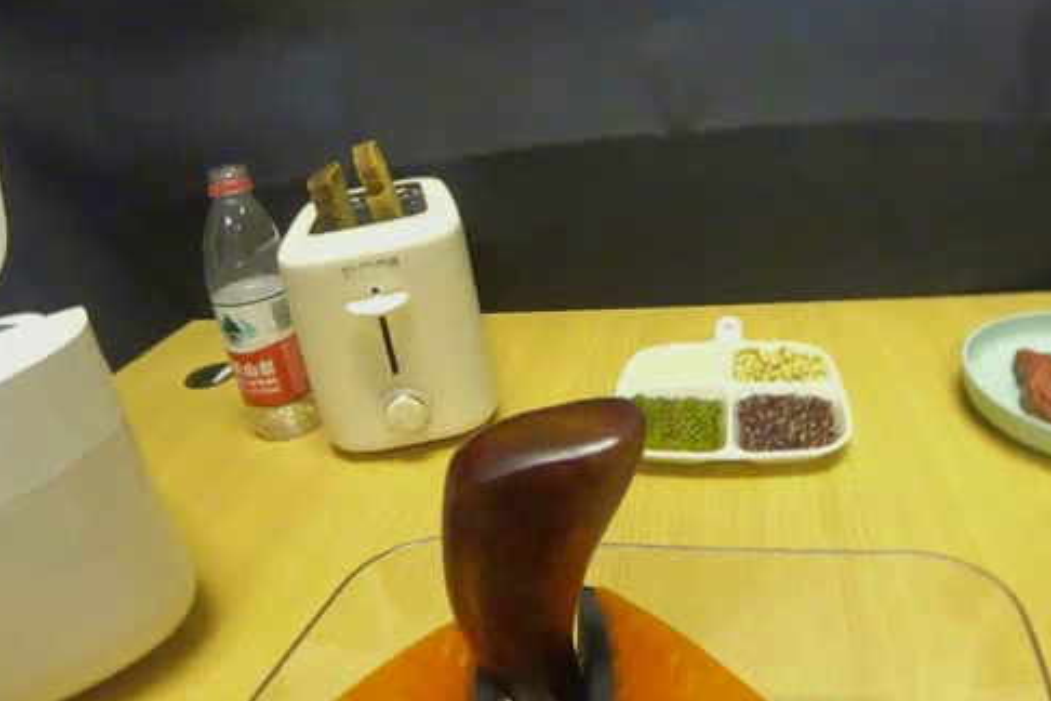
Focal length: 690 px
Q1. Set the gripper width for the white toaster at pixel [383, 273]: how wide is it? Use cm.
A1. Around 12.4 cm across.

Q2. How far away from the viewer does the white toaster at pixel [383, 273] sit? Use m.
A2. It's roughly 0.429 m from the lens.

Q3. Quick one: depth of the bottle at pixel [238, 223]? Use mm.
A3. Maybe 463 mm.

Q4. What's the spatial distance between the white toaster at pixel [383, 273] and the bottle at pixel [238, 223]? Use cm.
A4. Around 13.2 cm, point to point.

